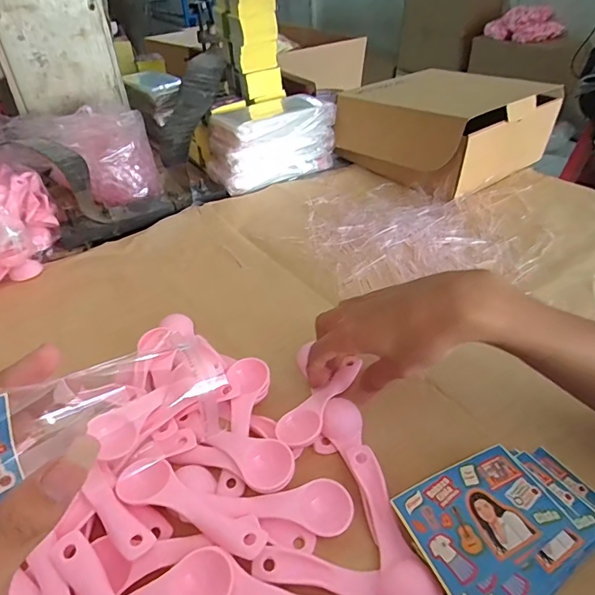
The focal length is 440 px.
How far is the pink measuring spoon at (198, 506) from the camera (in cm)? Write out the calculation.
Edge pixels: (122, 472), (267, 540)
Physical size across the line of sight ≈ 10.6 cm
Apparent size = √((267 - 122)² + (540 - 472)²) = 160 px
Distance from the camera = focal length · physical size / apparent size = 440 · 10.6 / 160 = 29.1 cm
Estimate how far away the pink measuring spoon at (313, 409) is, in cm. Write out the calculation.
Edge pixels: (275, 434), (361, 362)
Physical size across the line of sight ≈ 9.2 cm
Apparent size = √((361 - 275)² + (434 - 362)²) = 112 px
Distance from the camera = focal length · physical size / apparent size = 440 · 9.2 / 112 = 36.1 cm
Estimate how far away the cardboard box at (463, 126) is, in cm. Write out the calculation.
Edge pixels: (336, 116), (549, 142)
Physical size across the line of sight ≈ 35.3 cm
Apparent size = √((549 - 336)² + (142 - 116)²) = 215 px
Distance from the camera = focal length · physical size / apparent size = 440 · 35.3 / 215 = 72.2 cm
